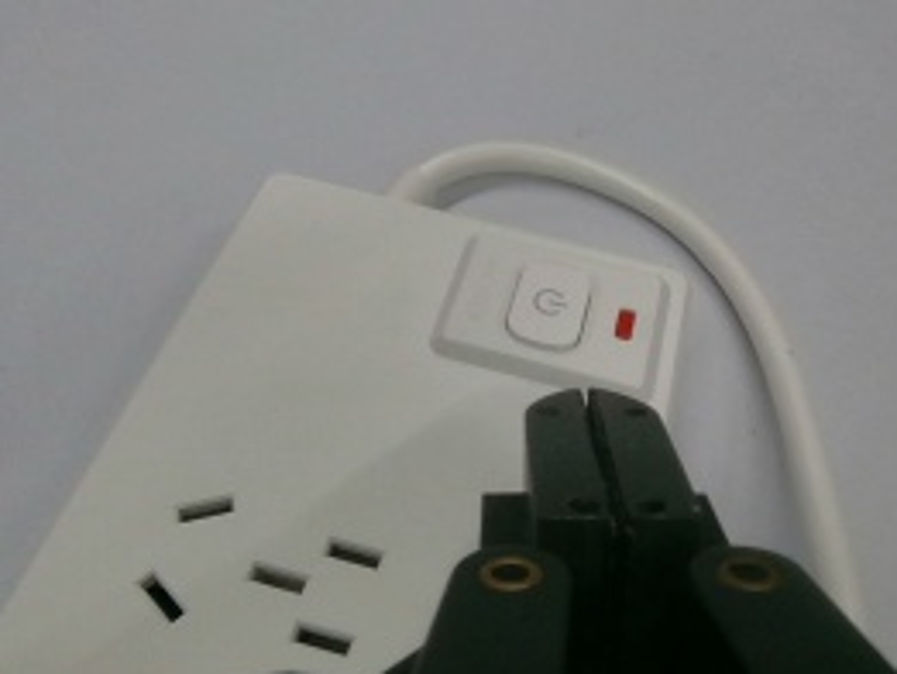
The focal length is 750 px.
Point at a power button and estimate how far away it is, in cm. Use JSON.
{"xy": [551, 294], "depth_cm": 13.3}
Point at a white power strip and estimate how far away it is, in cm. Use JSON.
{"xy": [269, 527], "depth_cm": 10.9}
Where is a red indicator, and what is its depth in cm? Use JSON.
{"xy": [627, 314], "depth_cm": 13.3}
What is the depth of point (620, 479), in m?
0.084
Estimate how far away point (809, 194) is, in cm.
19.2
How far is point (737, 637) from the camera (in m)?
0.063
